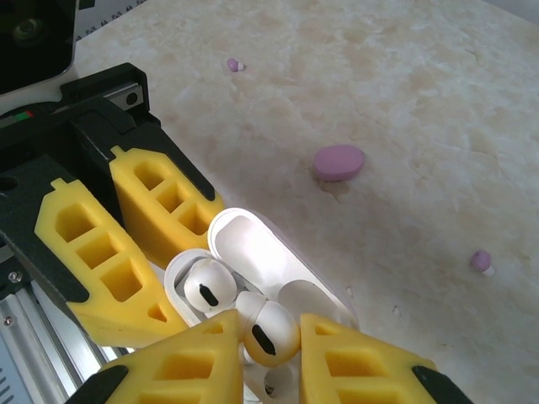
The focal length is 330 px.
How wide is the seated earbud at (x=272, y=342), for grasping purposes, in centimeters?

1.3 centimeters

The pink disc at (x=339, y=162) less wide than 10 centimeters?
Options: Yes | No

Yes

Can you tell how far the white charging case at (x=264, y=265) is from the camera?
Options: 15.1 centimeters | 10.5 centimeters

10.5 centimeters

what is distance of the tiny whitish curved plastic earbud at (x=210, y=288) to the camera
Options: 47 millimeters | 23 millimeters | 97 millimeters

97 millimeters

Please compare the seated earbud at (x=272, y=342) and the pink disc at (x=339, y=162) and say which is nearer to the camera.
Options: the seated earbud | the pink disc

the seated earbud

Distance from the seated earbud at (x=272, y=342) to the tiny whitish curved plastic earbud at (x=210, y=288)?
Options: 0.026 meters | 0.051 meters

0.026 meters

